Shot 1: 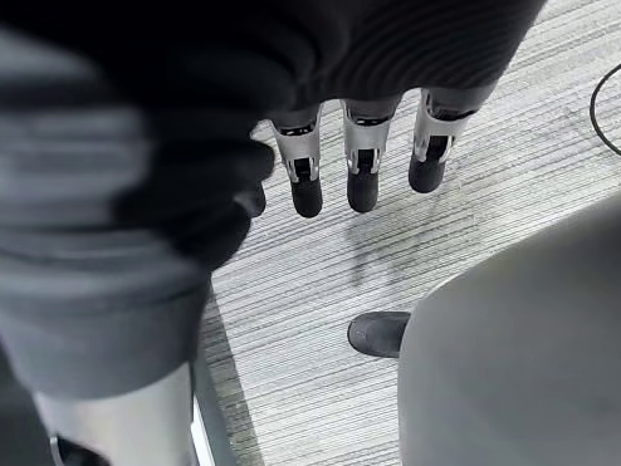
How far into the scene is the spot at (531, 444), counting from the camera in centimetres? 13.5 cm
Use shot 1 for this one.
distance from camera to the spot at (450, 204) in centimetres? 59.7 cm
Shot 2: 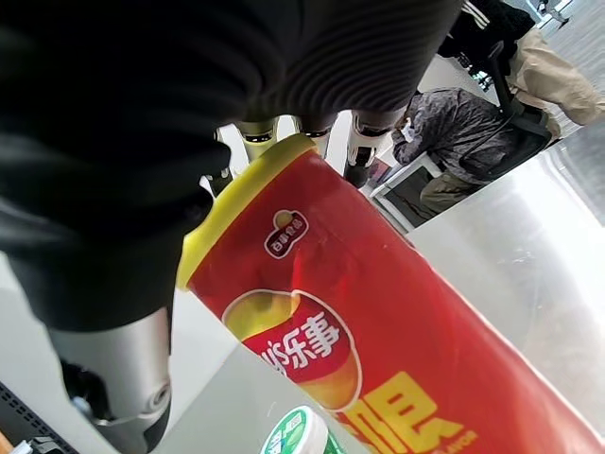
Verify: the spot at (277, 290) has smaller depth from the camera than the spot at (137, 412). Nope
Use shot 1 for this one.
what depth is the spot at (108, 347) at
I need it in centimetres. 6.2 cm
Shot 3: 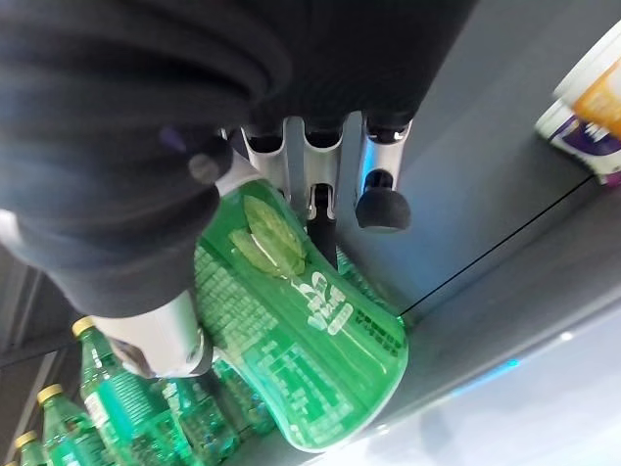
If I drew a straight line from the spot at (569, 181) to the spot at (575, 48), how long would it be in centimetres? 12.8 cm
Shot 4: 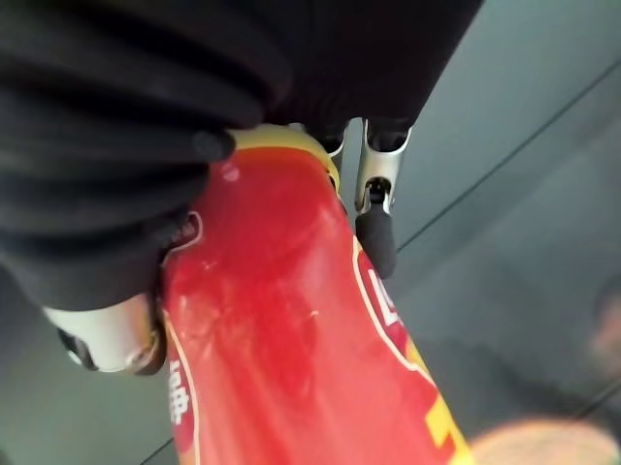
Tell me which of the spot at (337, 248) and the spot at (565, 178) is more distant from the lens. The spot at (565, 178)
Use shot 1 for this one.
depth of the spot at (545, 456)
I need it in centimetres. 13.0 cm
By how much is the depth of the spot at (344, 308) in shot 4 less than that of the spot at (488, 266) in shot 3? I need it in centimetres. 26.7 cm
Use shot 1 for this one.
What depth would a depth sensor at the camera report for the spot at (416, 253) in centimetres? 59.7 cm
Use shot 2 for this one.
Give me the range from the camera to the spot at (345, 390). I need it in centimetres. 11.7 cm
